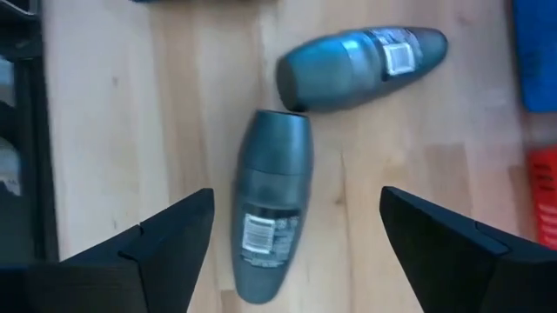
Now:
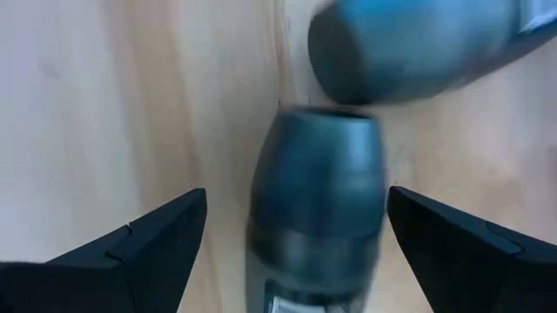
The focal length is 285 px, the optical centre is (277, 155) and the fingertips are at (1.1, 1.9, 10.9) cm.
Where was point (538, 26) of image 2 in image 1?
[402, 72]
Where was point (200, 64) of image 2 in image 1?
[210, 83]
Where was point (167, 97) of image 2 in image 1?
[188, 102]
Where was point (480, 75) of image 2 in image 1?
[367, 100]
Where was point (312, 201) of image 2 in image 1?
[270, 156]
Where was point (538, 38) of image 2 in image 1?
[400, 80]
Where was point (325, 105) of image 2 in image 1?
[282, 111]
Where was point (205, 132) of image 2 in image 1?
[210, 126]
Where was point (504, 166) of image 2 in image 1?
[395, 157]
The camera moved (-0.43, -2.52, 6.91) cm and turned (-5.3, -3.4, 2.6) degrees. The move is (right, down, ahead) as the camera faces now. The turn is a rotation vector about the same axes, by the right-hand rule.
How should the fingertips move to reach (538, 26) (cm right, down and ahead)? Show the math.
Same point in image 1: (402, 72)
Lens distortion: small
Corrected for the turn = (402, 72) rotated by (5.3, 3.4, -2.6) degrees = (423, 33)
Parallax in x = 423 - 538 = -115 px
Pixels from centre = 423 - 277 = 146 px
Depth = (focal length · move right - pixels from centre · move ahead) / parallax = (285 · (-0.43) - 146 · 6.91) / (-115) = (-122.55 - 1008.86) / (-115) = -1131.41 / (-115) = 9.8 cm
Right of the camera = (x - centre x) · depth / focal length = (538 - 277) · 9.8 / 285 = 9.0 cm
Down from the camera = (y - centre y) · depth / focal length = (26 - 155) · 9.8 / 285 = -4.4 cm
From the fingertips = (right, down, depth) - fingertips = (9.0, -4.4, 9.8) - (1.1, 1.9, 10.9) = (7.9, -6.3, -1.1) cm
Between the fingers? no
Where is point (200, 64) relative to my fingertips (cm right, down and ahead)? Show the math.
Same point in image 1: (210, 83)
Lens distortion: small
Corrected for the turn = (210, 83) rotated by (5.3, 3.4, -2.6) degrees = (222, 58)
Parallax in x = 222 - 200 = 22 px
Pixels from centre = 222 - 277 = -55 px
Depth = (focal length · move right - pixels from centre · move ahead) / parallax = (285 · (-0.43) - (-55) · 6.91) / 22 = (-122.55 - (-380.05)) / 22 = 257.5 / 22 = 11.7 cm
Right of the camera = (x - centre x) · depth / focal length = (200 - 277) · 11.7 / 285 = -3.2 cm
Down from the camera = (y - centre y) · depth / focal length = (64 - 155) · 11.7 / 285 = -3.7 cm
From the fingertips = (right, down, depth) - fingertips = (-3.2, -3.7, 11.7) - (1.1, 1.9, 10.9) = (-4.3, -5.6, 0.8) cm
Between the fingers? no
